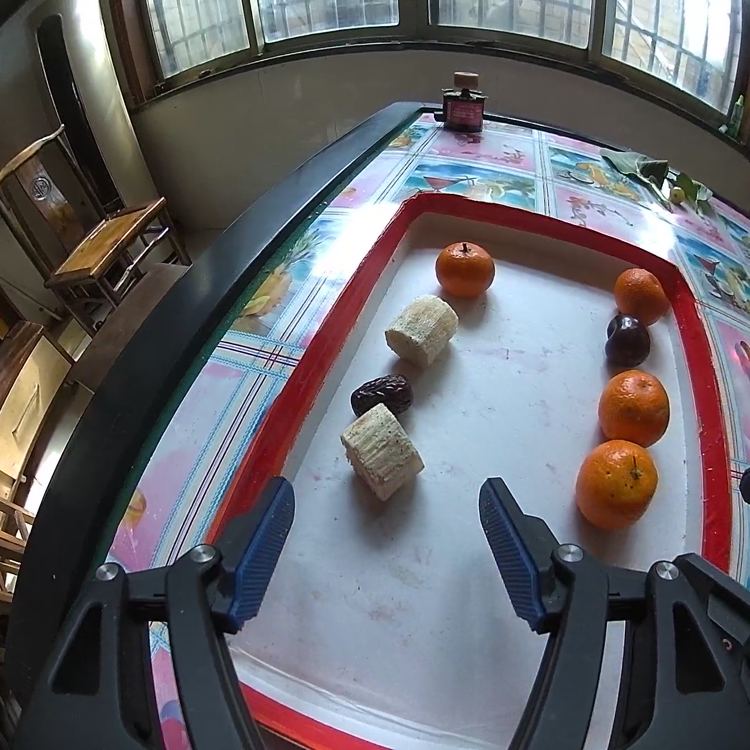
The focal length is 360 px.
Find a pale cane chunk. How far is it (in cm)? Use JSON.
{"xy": [382, 454], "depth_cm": 12.5}
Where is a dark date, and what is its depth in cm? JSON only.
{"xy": [392, 392], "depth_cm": 15.3}
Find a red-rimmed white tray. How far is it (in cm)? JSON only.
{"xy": [385, 634], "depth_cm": 11.4}
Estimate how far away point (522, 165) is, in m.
0.326
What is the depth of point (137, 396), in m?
0.176
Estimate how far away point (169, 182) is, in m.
1.334
